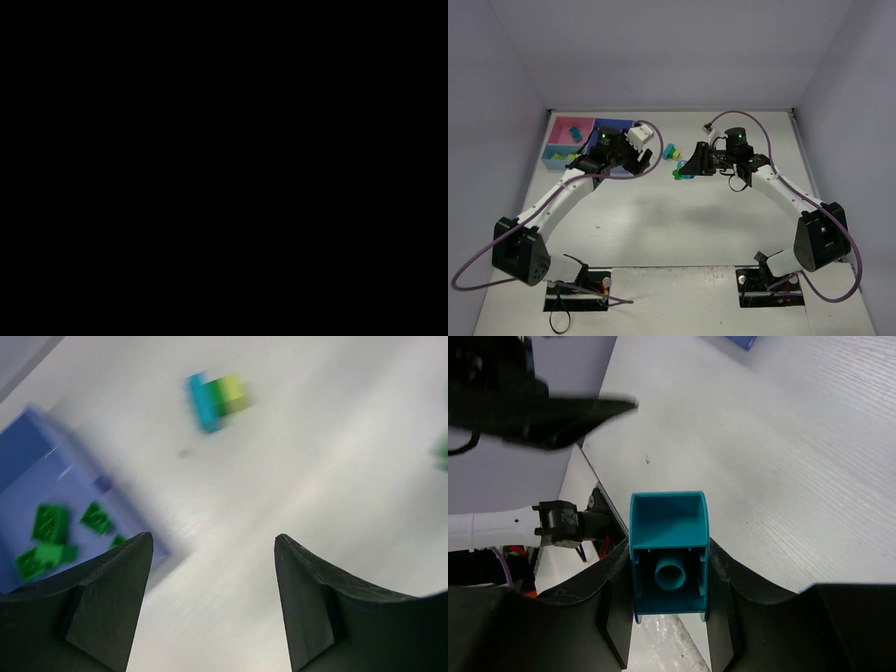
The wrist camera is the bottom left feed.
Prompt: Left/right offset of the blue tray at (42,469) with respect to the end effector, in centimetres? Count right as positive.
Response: -23.6

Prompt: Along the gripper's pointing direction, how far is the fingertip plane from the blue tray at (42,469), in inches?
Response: 7.4

